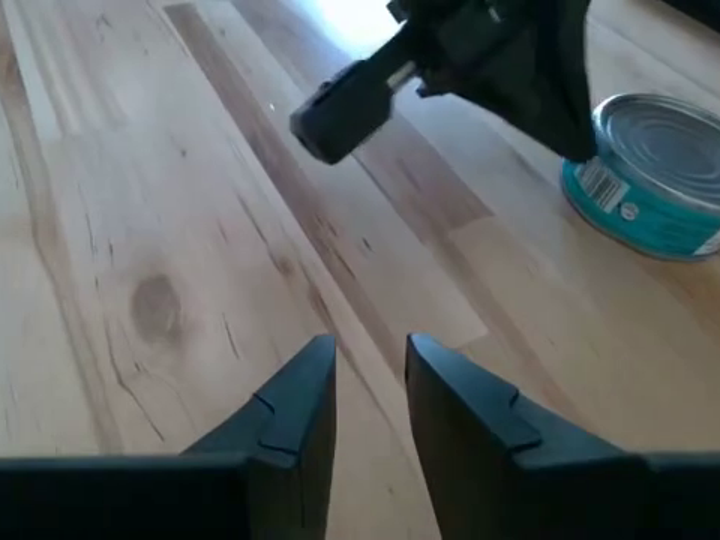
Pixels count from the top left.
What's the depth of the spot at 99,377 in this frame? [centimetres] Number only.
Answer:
15.2
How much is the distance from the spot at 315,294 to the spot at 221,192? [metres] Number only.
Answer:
0.067
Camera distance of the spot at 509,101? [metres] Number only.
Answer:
0.199
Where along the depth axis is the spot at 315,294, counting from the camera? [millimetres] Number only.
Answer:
186
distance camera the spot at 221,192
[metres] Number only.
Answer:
0.211
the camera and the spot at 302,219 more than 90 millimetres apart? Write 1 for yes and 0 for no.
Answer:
1
